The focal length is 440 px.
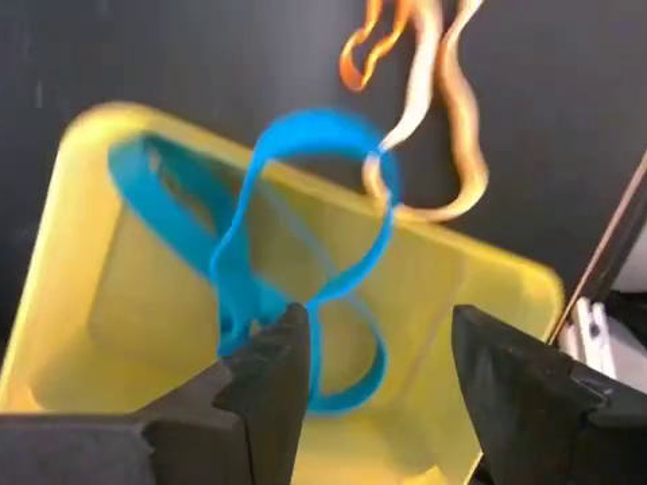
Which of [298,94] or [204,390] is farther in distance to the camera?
[298,94]

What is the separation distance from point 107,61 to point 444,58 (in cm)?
14.0

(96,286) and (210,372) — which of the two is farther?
(96,286)

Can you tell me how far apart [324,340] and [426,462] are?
0.257ft

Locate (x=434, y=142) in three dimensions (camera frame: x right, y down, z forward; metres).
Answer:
(0.053, -0.048, 0.207)

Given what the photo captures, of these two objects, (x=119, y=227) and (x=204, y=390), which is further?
(x=119, y=227)

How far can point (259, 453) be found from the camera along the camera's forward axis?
6.6cm

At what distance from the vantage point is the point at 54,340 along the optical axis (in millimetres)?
172

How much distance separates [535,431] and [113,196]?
174mm

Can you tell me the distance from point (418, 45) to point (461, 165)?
58 millimetres

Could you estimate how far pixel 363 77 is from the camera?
7.63 inches

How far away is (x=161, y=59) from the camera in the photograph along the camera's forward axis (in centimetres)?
18.1

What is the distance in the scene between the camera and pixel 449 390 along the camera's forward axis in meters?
0.214

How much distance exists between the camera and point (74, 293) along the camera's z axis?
17.8cm

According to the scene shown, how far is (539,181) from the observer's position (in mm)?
224

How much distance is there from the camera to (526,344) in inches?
3.07

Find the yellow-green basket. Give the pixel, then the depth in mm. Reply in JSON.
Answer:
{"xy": [97, 291], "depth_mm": 205}

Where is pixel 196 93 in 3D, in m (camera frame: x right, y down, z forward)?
(-0.054, -0.063, 0.187)
